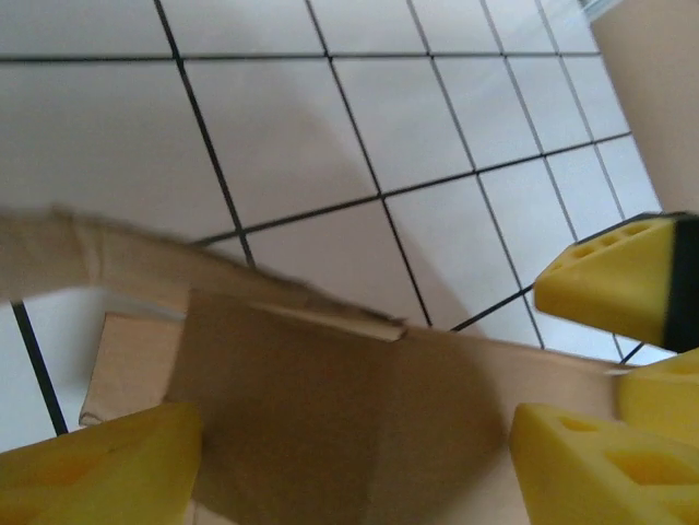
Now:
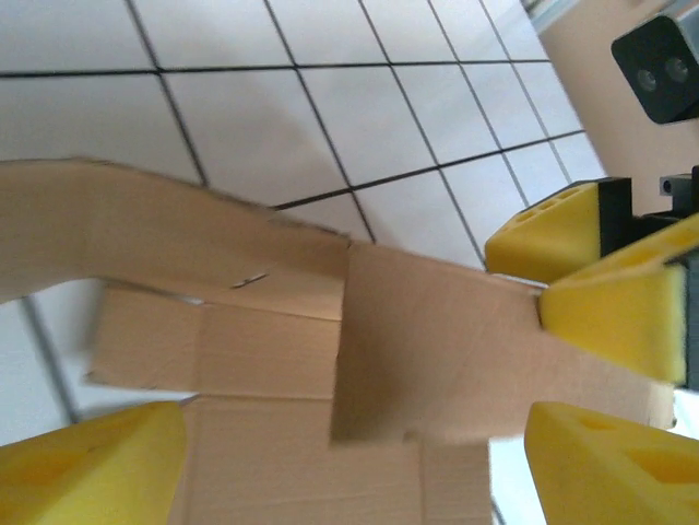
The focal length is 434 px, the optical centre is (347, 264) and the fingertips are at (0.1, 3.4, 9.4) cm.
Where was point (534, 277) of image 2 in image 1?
[593, 321]
